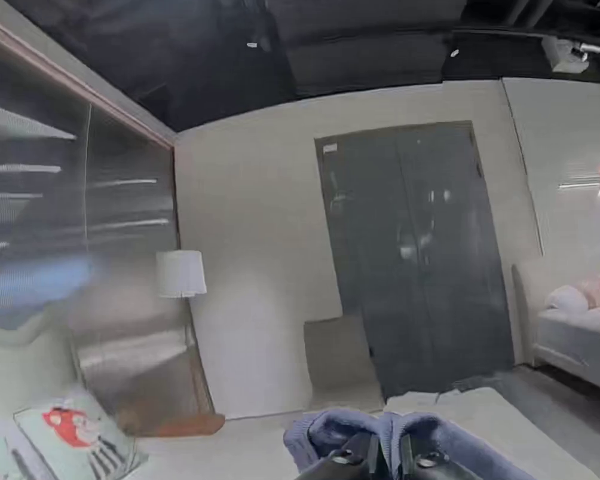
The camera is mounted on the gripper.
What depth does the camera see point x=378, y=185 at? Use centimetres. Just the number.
287.5

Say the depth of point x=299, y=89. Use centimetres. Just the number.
299.2

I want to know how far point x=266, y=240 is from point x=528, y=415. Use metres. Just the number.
2.446

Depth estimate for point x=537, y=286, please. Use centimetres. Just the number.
228.0

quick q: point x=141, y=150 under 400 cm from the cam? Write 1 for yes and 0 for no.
1

